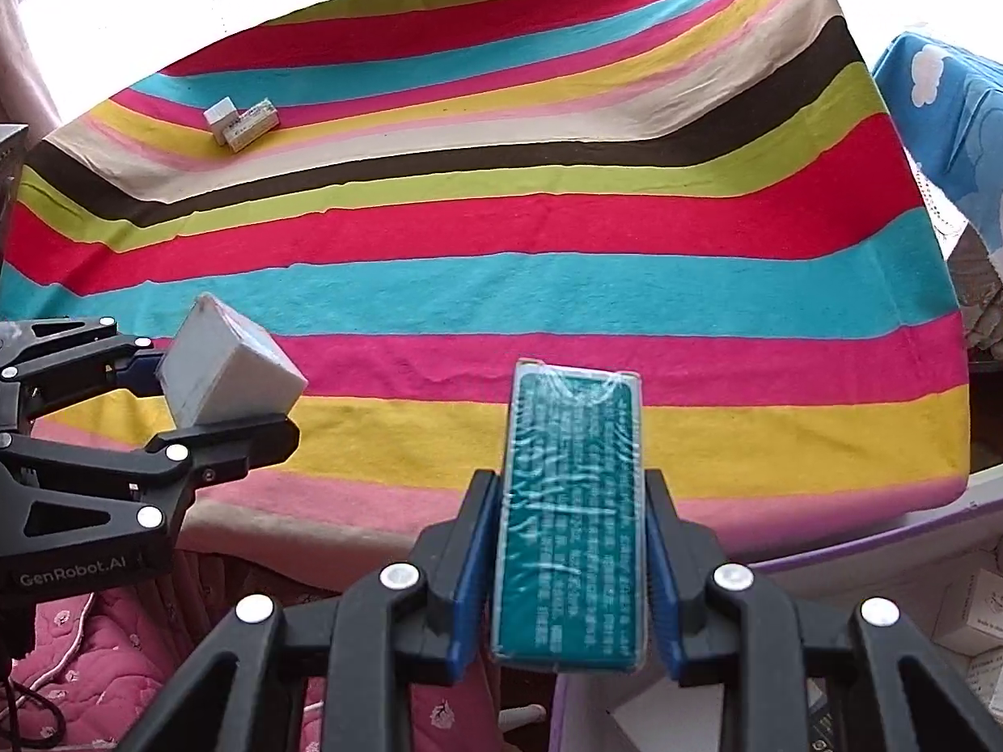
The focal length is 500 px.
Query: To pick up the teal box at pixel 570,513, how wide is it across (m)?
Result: 0.029m.
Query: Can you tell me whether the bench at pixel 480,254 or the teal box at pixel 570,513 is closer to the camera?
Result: The teal box.
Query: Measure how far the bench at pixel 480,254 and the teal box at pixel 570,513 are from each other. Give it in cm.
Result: 22.7cm.
